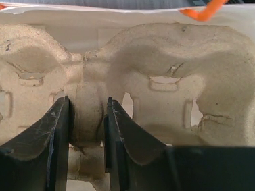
Using depth, how far is the spot at pixel column 193, row 109 from the spot at pixel column 88, row 77?
A: 11.4 cm B: 8.0 cm

B

What's the range from the camera to the spot at pixel column 15, row 118?
A: 37.3 cm B: 159.0 cm C: 77.1 cm D: 18.1 cm

D

What's the range from the camera to the spot at pixel column 88, row 77?
A: 59.5 cm B: 22.4 cm C: 36.5 cm D: 13.8 cm

D

Compute the depth of the spot at pixel column 193, row 109 in camera coordinates.
A: 8.8 cm B: 4.2 cm C: 18.3 cm

C

Are the camera and the pulp carrier at column 12, row 73 separated by more than 9.7 cm?
A: Yes B: No

A

